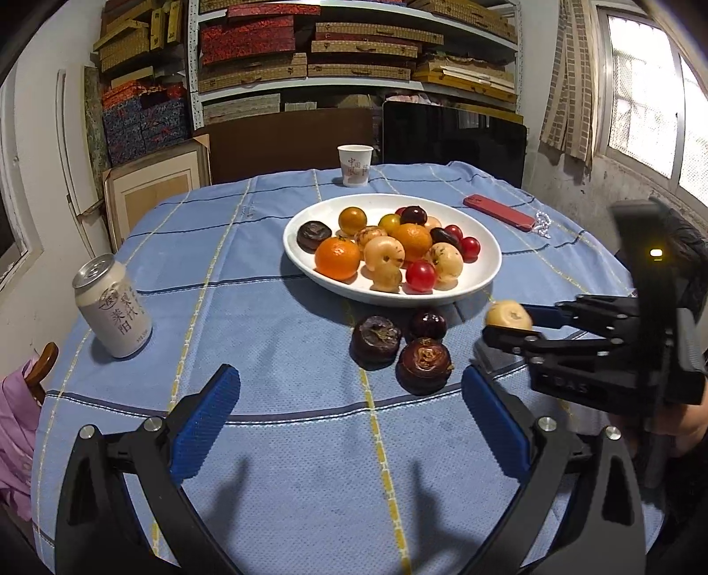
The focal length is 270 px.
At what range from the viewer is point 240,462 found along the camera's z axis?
5.66 inches

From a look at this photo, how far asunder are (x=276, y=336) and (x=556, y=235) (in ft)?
1.668

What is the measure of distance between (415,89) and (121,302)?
61.09 inches

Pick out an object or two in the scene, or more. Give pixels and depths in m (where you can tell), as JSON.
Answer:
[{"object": "dark fruits", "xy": [423, 365], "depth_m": 0.187}, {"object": "white drink can", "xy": [113, 308]}, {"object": "fruit", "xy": [508, 315], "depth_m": 0.188}]

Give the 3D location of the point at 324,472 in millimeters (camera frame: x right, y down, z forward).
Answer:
(-16, 114, 143)

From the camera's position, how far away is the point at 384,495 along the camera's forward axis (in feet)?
0.428

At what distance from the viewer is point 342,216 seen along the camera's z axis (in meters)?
0.335

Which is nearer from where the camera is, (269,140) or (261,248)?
(261,248)

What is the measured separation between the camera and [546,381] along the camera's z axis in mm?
115

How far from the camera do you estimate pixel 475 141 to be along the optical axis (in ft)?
4.107

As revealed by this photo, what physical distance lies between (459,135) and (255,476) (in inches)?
62.75

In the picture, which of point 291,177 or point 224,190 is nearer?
point 224,190

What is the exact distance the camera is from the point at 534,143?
1.286 metres

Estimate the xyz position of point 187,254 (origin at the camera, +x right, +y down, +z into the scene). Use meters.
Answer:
(-0.232, -0.053, 0.338)

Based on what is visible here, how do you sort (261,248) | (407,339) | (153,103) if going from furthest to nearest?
(153,103) > (261,248) > (407,339)

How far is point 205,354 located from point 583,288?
0.460 m

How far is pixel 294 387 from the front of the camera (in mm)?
193

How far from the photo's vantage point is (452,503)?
0.121m
